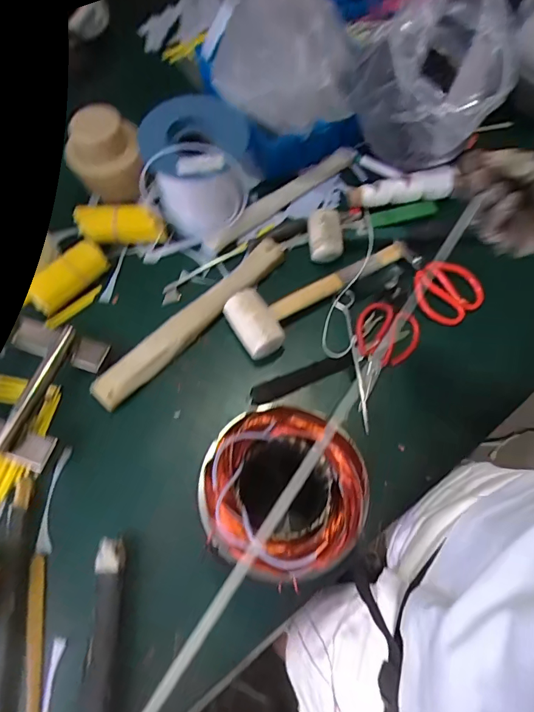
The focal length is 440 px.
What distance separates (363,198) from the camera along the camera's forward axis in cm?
71.0

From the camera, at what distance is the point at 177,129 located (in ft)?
2.010

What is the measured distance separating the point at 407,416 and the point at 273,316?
0.778ft

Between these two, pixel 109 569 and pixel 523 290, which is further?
pixel 523 290

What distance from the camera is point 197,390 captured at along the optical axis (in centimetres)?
58.7

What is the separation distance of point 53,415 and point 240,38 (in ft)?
1.954

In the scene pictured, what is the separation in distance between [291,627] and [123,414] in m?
0.331

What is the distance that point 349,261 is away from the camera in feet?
2.184

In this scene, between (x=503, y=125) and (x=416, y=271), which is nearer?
(x=416, y=271)

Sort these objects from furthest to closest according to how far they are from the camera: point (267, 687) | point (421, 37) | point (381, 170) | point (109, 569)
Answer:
point (267, 687) > point (381, 170) > point (421, 37) > point (109, 569)

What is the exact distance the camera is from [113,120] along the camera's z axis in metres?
0.627

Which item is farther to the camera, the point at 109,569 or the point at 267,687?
the point at 267,687

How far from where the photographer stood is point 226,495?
1.206ft

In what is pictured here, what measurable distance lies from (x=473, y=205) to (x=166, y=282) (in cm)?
45.0

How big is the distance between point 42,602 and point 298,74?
0.752 meters

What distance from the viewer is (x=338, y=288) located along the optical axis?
2.084ft

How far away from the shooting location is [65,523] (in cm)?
54.1

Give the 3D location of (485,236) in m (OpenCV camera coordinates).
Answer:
(0.182, -0.100, 0.365)

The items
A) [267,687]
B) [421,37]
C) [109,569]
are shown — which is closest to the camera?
[109,569]

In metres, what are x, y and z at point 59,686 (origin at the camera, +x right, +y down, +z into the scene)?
(-0.221, 0.351, 0.464)

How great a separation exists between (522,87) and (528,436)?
0.956m

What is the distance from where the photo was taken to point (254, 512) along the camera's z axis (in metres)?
0.514

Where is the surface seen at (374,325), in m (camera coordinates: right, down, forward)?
(0.152, -0.043, 0.620)
